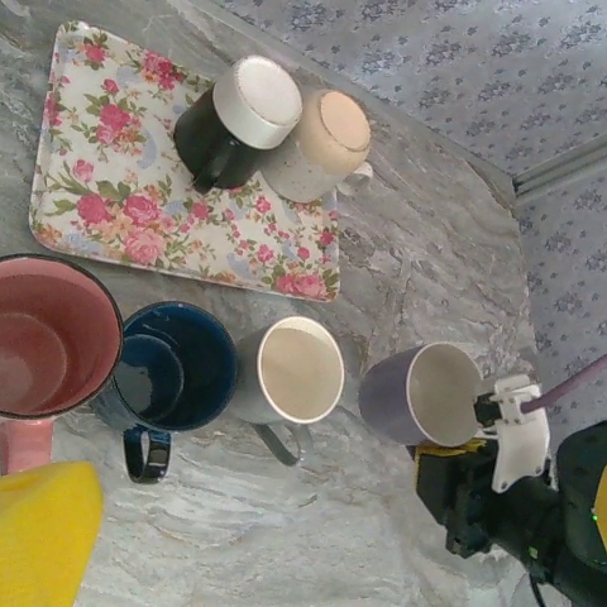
- Would it be wrong to deny that the white mug at (297, 369) is to the left of the lilac mug at (424, 395), from the camera's perspective?
- yes
- In the camera image, the lilac mug at (424, 395) is present on which side of the white mug at (297, 369): right or left?
- right
